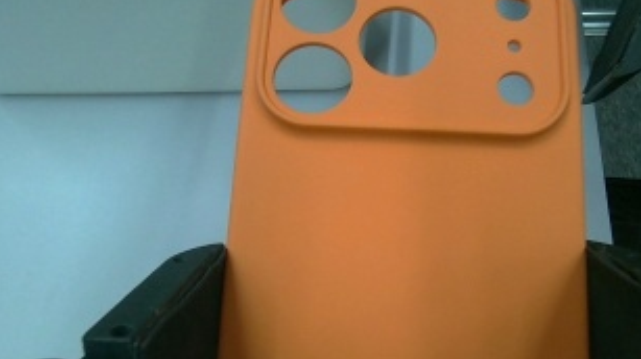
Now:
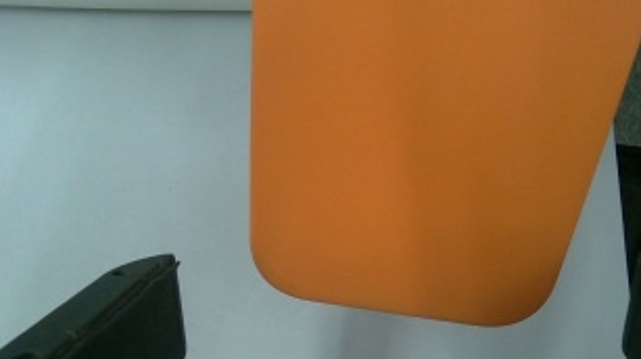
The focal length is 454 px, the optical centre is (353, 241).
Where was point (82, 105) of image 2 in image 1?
[128, 180]
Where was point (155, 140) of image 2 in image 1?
[194, 210]
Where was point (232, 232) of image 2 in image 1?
hidden
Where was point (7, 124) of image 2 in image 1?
[64, 200]
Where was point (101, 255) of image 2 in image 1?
hidden
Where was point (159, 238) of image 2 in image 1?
hidden
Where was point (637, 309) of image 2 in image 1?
on the gripper
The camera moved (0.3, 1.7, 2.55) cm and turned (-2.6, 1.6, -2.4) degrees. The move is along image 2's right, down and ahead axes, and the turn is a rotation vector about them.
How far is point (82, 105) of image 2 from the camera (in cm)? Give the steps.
Same point in image 1: (128, 180)
Lens distortion: small
Without the rotation = (128, 180) rotated by (2.6, -1.6, 2.4) degrees = (113, 148)
Disparity in y = 148 - 105 = 43 px
Pixels from centre = 148 - 241 = -93 px
Depth = (focal length * move down - pixels from centre * move ahead) / disparity = (454 * 1.7 - (-93) * 2.55) / 43 = (771.8 - (-237.15)) / 43 = 1008.95 / 43 = 23.5 cm
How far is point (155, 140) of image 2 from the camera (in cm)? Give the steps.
Same point in image 1: (194, 210)
Lens distortion: small
Without the rotation = (194, 210) rotated by (2.6, -1.6, 2.4) degrees = (181, 182)
Disparity in y = 182 - 140 = 42 px
Pixels from centre = 182 - 241 = -59 px
Depth = (focal length * move down - pixels from centre * move ahead) / disparity = (454 * 1.7 - (-59) * 2.55) / 42 = (771.8 - (-150.45)) / 42 = 922.25 / 42 = 22.0 cm
